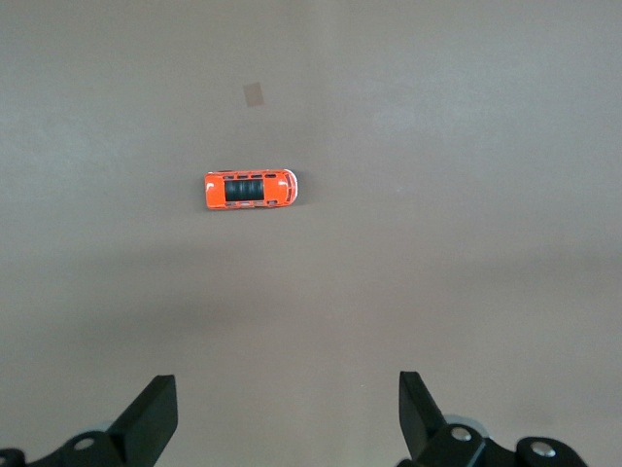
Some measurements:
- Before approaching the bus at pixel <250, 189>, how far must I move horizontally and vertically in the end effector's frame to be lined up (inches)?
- Go 2.9 in left and 3.8 in up.
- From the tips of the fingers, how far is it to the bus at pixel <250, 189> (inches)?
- I estimate 14.2 in.
